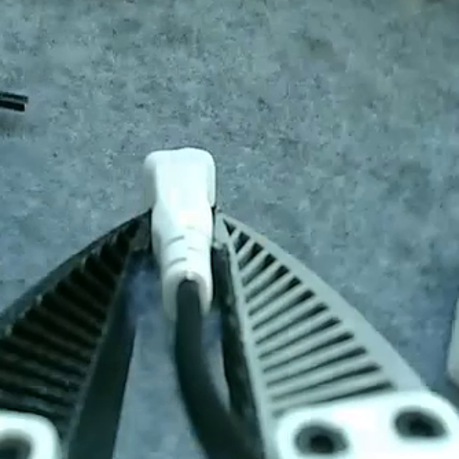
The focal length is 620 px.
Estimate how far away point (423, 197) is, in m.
0.218
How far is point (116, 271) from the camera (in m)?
0.112
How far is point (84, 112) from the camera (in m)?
0.196
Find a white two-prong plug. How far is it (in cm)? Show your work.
Position in the image: (180, 199)
Opposite edges: (152, 236), (213, 231)
Size in pixels = sqrt((213 - 152)^2 + (236 - 231)^2) = 61 px
Physical size: about 1.2 cm
Depth = focal length * physical size / size in pixels = 620 * 1.2 / 61 = 12.2 cm
